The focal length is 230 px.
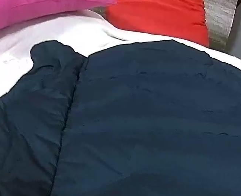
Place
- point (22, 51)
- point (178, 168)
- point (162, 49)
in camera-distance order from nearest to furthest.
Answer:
point (178, 168) < point (162, 49) < point (22, 51)

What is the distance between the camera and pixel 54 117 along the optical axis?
0.615 feet

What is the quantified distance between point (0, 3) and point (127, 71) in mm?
325

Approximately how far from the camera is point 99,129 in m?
0.178

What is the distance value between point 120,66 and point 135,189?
0.159m

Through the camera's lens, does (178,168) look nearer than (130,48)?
Yes

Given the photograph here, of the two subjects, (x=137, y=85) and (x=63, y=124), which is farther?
(x=137, y=85)

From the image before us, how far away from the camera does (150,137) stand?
0.572ft

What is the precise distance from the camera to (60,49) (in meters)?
0.280

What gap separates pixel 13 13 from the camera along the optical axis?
0.432 meters

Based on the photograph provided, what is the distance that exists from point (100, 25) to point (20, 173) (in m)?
0.522

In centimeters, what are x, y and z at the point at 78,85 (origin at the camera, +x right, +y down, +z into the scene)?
(-4.3, -1.4, 23.9)

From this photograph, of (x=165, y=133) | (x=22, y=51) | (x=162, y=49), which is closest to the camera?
(x=165, y=133)

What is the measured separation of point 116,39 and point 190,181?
1.712 ft

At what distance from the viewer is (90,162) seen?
0.152m

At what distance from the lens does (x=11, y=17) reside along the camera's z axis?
0.438m

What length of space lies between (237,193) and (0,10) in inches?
18.94

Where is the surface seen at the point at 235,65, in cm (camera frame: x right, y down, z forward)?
(36.5, -12.4, 66.0)

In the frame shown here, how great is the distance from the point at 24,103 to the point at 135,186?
0.127 metres

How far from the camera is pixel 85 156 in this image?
15.6 cm

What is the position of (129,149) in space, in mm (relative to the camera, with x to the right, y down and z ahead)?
(7, 37, 163)

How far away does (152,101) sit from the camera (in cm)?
21.2

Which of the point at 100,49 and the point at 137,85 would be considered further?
the point at 100,49
